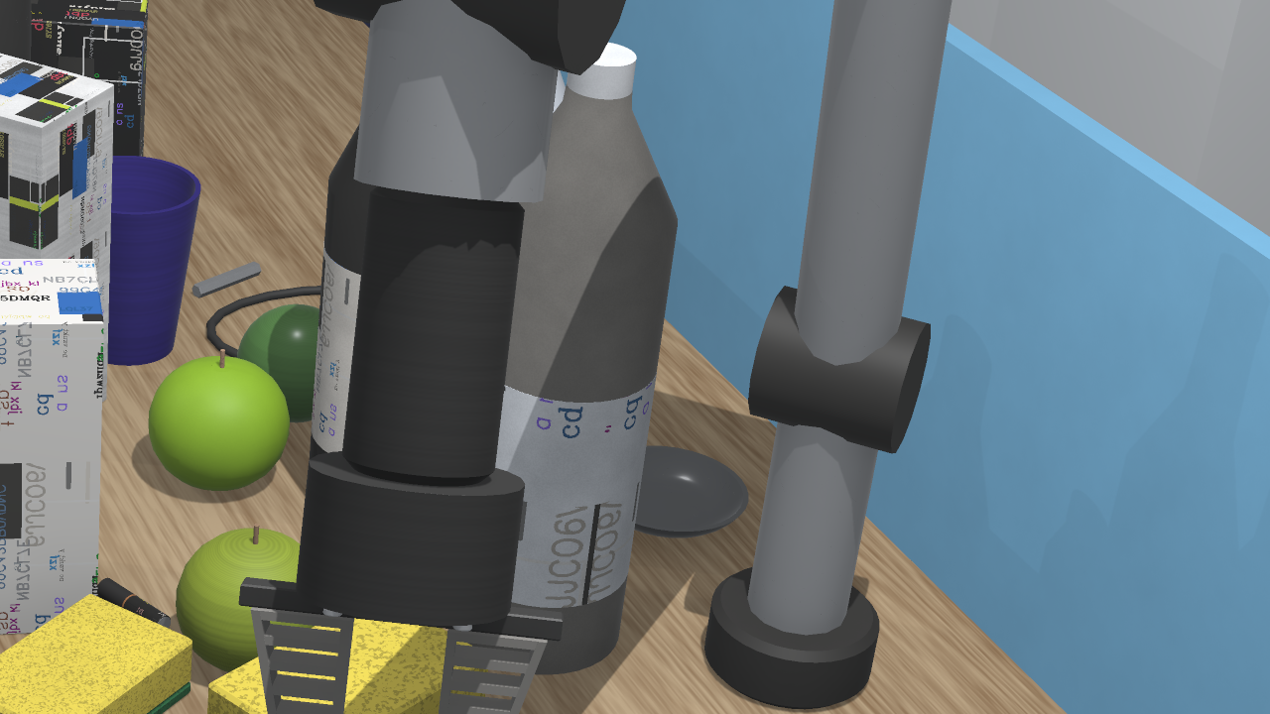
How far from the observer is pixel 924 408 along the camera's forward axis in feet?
5.512

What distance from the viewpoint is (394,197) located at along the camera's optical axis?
644mm

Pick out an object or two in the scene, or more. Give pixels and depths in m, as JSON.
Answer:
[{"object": "cup", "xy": [148, 256], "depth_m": 1.413}, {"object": "battery", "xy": [130, 602], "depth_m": 1.229}]

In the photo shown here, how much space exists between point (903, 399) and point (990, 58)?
0.483 m

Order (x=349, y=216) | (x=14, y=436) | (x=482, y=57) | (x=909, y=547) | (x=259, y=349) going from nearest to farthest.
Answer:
(x=482, y=57), (x=14, y=436), (x=349, y=216), (x=259, y=349), (x=909, y=547)

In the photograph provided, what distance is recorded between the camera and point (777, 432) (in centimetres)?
120.3

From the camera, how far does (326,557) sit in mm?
650

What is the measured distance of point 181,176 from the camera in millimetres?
1454

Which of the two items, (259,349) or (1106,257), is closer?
(259,349)

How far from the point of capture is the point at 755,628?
1.230 m

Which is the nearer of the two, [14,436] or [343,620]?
[343,620]

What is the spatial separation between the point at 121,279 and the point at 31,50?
15.2 cm

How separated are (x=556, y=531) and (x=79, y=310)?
245 mm

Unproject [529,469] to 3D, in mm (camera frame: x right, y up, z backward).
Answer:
(-50, -53, -1179)

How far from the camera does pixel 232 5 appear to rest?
6.477 ft

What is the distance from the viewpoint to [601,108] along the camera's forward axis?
112.2 centimetres

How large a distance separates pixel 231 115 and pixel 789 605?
28.80 inches

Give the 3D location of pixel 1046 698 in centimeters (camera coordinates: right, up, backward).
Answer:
(20.8, -17.3, -126.8)
